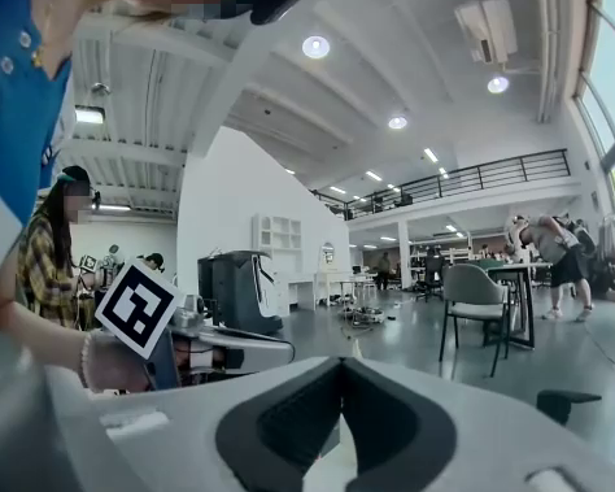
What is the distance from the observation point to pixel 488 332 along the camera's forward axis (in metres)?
1.195

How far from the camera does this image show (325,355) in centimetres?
169.5

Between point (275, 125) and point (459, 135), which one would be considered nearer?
point (459, 135)

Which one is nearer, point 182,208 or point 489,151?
point 182,208

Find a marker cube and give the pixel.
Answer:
(136, 307)

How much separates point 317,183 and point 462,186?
5.925 meters

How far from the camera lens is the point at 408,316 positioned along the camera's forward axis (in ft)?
8.842

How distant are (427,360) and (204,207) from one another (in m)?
3.466

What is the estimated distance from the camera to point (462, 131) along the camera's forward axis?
443.0 centimetres

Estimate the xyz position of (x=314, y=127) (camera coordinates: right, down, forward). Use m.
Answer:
(0.134, -4.262, 6.563)

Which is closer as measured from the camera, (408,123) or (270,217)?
(270,217)

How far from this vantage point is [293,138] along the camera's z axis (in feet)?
23.240

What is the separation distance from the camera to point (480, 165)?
4.020 meters

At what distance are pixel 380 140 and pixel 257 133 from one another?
14.961 feet

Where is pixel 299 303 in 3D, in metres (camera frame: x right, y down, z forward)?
(-0.201, 1.218, 4.103)

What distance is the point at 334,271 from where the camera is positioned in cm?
428.4

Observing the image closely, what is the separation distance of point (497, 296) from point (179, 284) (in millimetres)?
3044

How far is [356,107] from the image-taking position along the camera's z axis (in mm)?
5492
